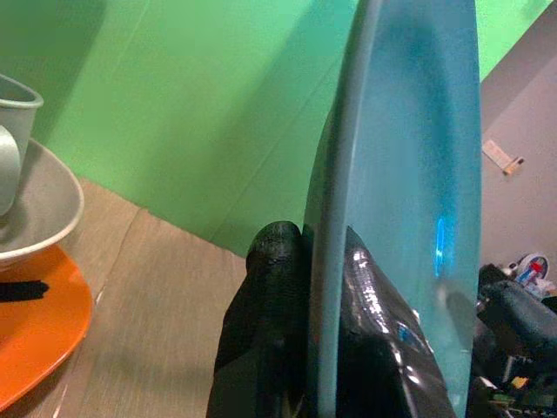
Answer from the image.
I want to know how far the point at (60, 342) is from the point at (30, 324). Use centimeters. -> I get 2.4 centimeters.
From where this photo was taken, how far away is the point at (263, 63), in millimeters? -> 385 millimeters or so.
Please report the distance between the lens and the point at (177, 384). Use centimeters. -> Its depth is about 26.8 centimeters.
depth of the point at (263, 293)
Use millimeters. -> The camera is 67 millimeters from the point at (263, 293).
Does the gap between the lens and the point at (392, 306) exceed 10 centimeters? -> Nope
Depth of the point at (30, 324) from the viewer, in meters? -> Close to 0.225 meters.
